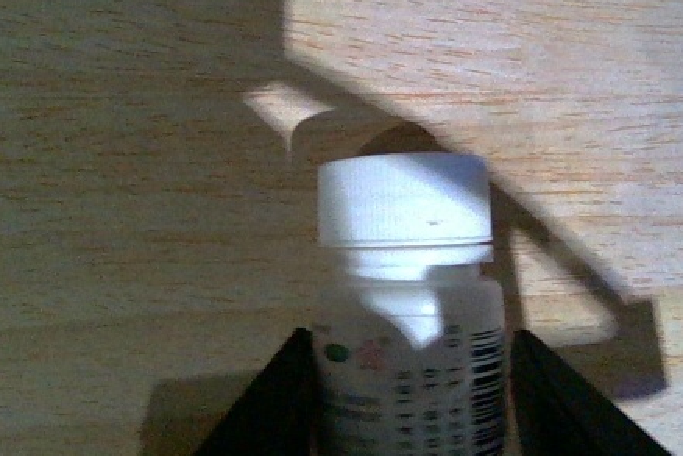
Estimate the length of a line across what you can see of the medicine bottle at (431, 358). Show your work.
Actual size: about 2.8 cm
Endpoints: (317, 360), (507, 357)
Size in the image = sqrt((507 - 317)^2 + (360 - 357)^2) = 190 px
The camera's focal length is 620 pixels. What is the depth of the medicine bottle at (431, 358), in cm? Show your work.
Distance = focal length * actual size / size in the image = 620 * 2.8 / 190 = 9.1 cm
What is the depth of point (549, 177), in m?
0.118
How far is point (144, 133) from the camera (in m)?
0.107
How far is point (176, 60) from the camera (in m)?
0.108
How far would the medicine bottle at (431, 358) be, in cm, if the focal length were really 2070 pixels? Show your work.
Distance = focal length * actual size / size in the image = 2070 * 2.8 / 190 = 30.5 cm
